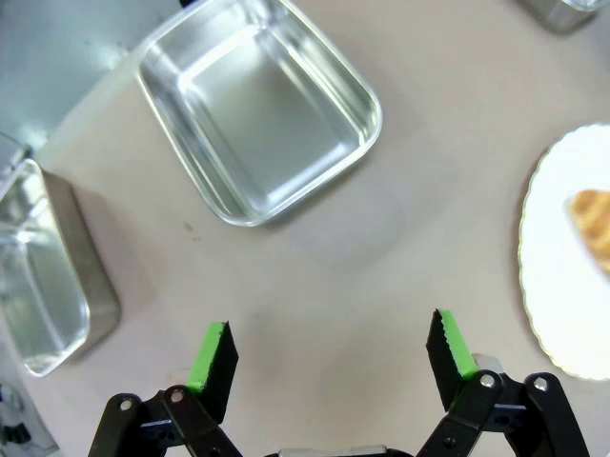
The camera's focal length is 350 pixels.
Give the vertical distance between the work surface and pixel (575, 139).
about 15 mm
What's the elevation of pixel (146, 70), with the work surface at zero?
about 50 mm
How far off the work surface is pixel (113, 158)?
about 0 mm
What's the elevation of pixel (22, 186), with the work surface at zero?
about 39 mm
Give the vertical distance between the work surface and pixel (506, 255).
about 0 mm
